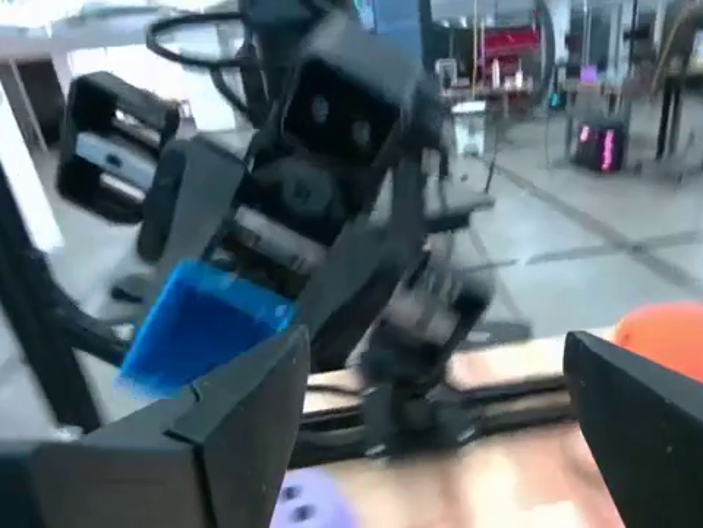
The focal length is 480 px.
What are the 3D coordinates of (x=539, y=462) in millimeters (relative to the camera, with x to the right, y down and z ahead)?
(213, 224, 518)

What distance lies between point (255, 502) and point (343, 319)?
0.099m

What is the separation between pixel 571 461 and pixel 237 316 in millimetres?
520

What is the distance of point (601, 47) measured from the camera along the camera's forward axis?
461.3cm

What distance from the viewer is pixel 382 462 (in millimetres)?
552

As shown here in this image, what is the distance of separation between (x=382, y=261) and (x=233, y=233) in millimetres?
63

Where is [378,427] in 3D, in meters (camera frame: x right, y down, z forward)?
(0.034, 0.196, 0.570)

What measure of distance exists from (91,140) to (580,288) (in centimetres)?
285.3

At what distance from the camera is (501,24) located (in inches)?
200.95

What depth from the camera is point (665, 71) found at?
3935mm

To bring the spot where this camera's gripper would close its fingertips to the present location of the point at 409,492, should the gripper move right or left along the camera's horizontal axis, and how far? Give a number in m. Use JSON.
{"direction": "right", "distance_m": 0.044}

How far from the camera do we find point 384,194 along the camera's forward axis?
0.649ft

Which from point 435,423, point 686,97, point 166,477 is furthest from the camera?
point 686,97

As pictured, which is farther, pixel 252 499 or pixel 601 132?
pixel 601 132

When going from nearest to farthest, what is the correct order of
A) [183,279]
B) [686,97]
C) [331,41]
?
1. [183,279]
2. [331,41]
3. [686,97]

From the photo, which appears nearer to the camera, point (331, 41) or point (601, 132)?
point (331, 41)

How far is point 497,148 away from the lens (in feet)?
18.428

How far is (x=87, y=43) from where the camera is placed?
4.775 m

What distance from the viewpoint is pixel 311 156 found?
0.201 metres

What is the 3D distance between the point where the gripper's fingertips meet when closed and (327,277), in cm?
7.2

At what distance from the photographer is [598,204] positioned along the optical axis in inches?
153.14

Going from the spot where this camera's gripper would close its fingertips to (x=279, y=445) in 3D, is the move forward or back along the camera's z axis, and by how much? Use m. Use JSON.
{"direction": "back", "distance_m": 0.020}

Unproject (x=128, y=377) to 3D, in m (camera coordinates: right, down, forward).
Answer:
(-0.053, 0.027, 0.119)

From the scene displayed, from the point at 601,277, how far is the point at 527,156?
117.35 inches

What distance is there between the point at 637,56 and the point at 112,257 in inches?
196.89

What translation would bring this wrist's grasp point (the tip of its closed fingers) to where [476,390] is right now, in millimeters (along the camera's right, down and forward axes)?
(146, 148, 506)

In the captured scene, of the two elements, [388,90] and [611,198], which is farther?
[611,198]
